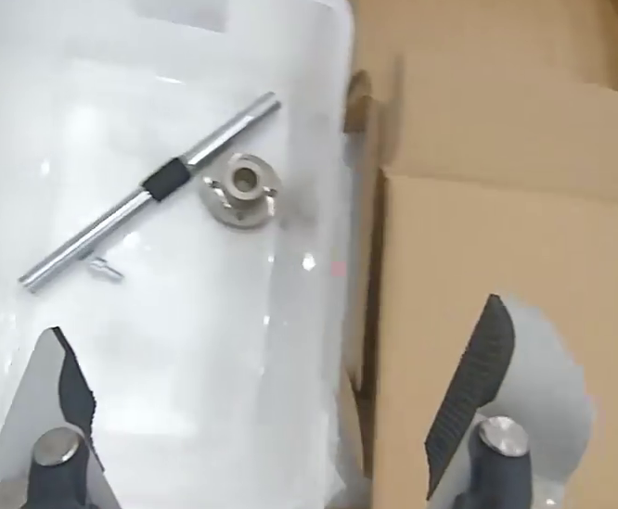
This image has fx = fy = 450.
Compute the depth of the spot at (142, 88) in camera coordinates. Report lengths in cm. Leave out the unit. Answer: 33.3
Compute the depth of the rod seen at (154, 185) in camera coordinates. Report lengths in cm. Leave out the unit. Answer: 30.8
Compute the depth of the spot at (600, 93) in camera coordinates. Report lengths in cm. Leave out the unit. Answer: 27.7
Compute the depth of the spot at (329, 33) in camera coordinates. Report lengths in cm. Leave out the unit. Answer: 27.4
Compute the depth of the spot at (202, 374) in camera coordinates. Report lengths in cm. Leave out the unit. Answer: 30.4
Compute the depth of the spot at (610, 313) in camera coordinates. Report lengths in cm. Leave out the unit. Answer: 28.4
